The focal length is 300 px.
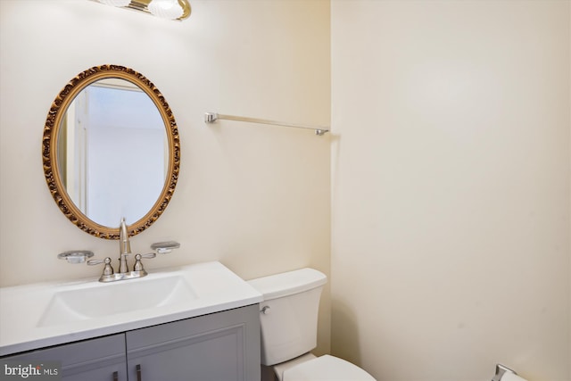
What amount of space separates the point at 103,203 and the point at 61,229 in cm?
17

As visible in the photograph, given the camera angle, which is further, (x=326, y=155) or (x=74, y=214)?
(x=326, y=155)

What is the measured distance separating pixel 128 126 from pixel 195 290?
2.44ft

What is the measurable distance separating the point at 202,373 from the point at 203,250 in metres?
0.59

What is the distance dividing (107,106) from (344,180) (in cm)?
122

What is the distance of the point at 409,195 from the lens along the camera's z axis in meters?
1.38

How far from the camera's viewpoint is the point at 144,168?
1300mm

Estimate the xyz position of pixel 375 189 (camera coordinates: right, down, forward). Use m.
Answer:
(0.46, 0.00, 1.54)

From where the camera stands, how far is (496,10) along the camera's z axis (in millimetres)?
1057

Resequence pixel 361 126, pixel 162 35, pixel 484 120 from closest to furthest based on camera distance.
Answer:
pixel 484 120
pixel 162 35
pixel 361 126

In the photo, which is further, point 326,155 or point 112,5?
point 326,155

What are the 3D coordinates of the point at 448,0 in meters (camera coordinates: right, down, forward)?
(0.65, -0.76, 1.20)

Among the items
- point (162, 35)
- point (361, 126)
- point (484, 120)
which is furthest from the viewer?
point (361, 126)

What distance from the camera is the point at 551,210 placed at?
940 millimetres

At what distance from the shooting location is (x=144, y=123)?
1300mm

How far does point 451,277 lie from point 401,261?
235 millimetres

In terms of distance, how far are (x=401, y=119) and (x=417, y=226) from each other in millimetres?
501

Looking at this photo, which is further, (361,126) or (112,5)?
(361,126)

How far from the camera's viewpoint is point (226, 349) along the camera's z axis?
96 cm

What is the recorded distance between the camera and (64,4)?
116 centimetres

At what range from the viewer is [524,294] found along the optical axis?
1006 mm

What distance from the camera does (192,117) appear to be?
1400 mm

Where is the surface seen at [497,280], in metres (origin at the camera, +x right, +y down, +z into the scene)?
(0.76, 0.32, 1.07)
